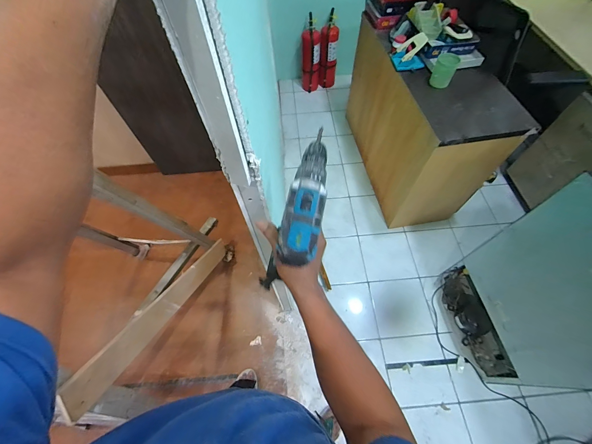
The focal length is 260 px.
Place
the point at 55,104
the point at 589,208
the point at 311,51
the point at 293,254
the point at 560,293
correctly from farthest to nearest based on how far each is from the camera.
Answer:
the point at 311,51 → the point at 560,293 → the point at 589,208 → the point at 293,254 → the point at 55,104

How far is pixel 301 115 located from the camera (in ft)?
7.865

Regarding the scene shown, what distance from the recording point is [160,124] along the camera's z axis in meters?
1.684

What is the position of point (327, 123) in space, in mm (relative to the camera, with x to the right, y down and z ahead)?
(269, -839, 2241)

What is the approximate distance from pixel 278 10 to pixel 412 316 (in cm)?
267.9

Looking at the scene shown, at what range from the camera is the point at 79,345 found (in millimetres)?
1395

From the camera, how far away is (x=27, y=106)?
17.4 cm

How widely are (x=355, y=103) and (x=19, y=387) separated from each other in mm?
2103

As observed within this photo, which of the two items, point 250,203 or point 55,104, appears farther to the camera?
point 250,203

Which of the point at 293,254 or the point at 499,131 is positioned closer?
the point at 293,254

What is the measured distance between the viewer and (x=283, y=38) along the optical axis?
2423 mm

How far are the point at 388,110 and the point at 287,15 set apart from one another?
1.586m

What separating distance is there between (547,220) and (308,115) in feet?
6.360

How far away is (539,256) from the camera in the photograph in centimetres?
89.0

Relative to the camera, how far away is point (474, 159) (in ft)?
3.885

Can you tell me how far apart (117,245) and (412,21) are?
2.064 meters

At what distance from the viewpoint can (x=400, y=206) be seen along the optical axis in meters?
1.495

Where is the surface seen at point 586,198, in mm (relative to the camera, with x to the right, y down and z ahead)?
(817, -65, 737)

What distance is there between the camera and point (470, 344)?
130.3cm

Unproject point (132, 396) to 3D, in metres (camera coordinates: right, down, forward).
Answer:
(-0.517, 0.554, 0.830)

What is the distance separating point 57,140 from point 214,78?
0.150 meters

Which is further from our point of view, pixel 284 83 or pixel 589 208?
pixel 284 83

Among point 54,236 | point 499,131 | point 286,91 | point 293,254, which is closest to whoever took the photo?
point 54,236
